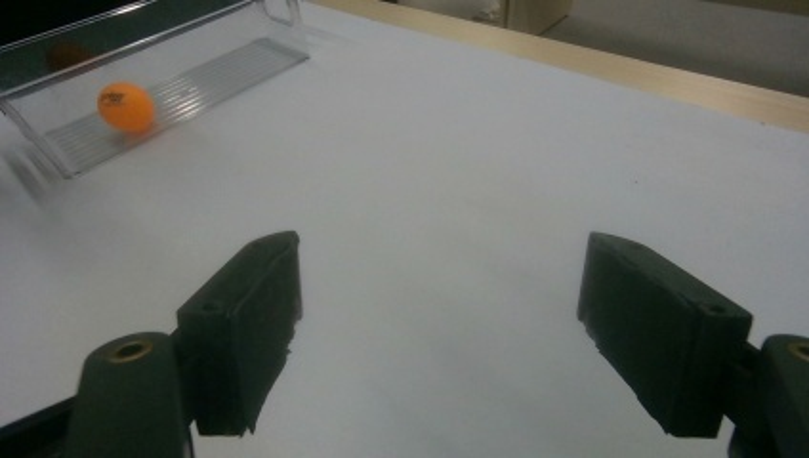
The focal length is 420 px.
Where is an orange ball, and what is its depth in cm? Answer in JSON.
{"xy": [124, 100], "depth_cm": 33.6}
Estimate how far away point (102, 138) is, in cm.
35.2
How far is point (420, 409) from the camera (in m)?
0.184
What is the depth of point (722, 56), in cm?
164.5
